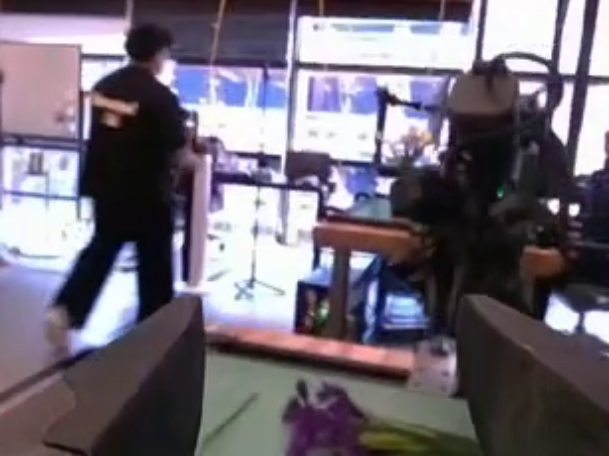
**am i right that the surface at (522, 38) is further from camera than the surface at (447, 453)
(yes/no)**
Yes

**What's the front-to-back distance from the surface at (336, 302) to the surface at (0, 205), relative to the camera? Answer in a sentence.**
How much farther the surface at (0, 205) is than the surface at (336, 302) from the camera: 8.9 feet.

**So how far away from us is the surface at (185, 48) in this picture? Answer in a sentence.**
From the lens, the surface at (185, 48) is about 15.8 feet away.

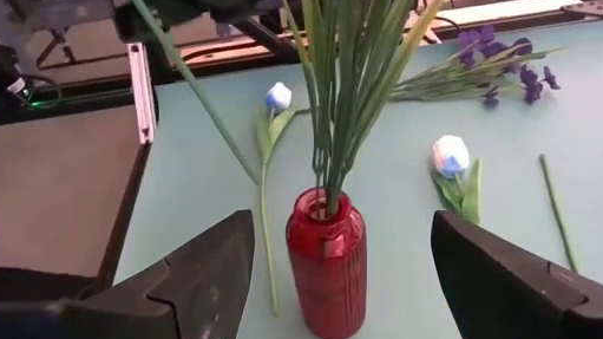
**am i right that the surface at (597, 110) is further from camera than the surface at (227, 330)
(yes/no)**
Yes

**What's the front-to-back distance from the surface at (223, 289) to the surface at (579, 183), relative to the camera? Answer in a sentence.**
How much farther the surface at (579, 183) is than the surface at (223, 289) from the camera: 1.0 feet.

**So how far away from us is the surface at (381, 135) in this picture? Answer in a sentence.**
From the lens, the surface at (381, 135) is about 1.6 feet away.

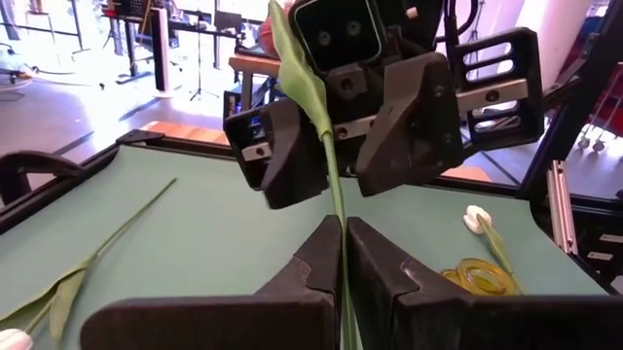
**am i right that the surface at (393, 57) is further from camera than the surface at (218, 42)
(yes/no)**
No

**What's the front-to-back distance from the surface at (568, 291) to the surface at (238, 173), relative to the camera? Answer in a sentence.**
How much farther the surface at (238, 173) is than the surface at (568, 291) from the camera: 0.5 feet.

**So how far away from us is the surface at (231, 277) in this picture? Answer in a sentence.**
From the lens, the surface at (231, 277) is about 1.1 feet away.

